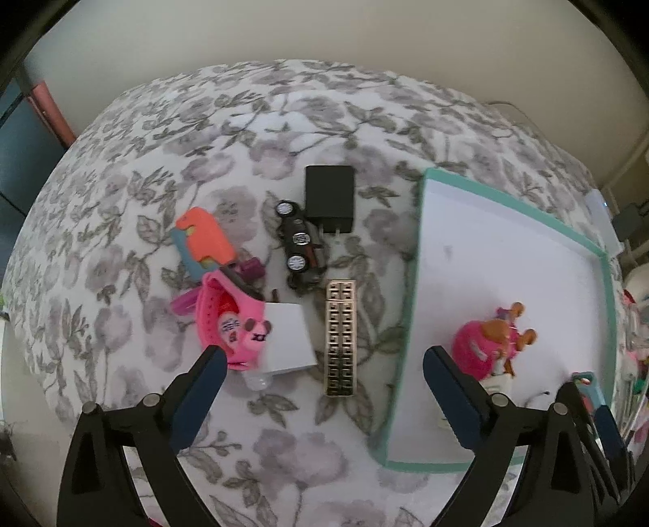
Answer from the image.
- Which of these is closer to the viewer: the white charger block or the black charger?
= white charger block
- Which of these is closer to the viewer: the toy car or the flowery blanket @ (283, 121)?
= toy car
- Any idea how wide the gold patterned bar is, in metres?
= 0.020
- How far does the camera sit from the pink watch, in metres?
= 0.160
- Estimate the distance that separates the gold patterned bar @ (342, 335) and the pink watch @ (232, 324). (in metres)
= 0.075
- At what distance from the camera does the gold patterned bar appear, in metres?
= 0.161
